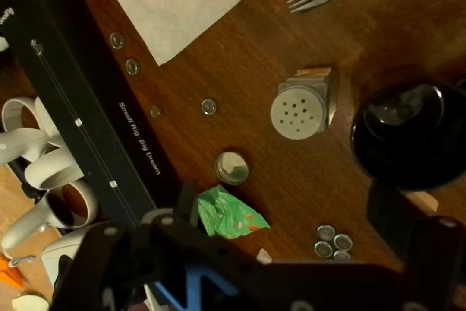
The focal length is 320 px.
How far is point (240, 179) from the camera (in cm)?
38.3
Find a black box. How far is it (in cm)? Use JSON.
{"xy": [49, 28], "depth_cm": 34.7}
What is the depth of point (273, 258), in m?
0.411
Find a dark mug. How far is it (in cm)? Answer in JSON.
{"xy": [419, 128], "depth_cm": 29.5}
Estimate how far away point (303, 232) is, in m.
0.382
